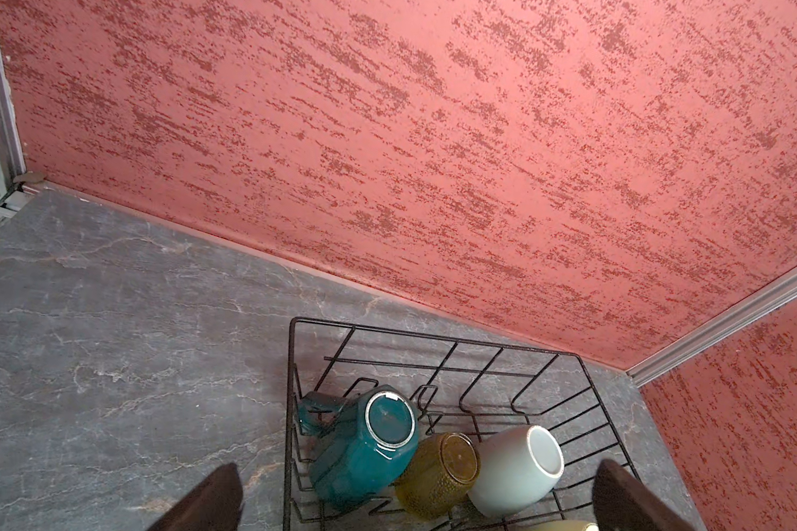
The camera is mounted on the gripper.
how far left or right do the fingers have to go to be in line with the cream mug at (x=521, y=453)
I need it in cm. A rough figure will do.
Right 11 centimetres
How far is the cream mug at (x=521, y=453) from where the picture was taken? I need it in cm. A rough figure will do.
Roughly 39 centimetres
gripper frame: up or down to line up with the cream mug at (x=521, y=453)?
Down
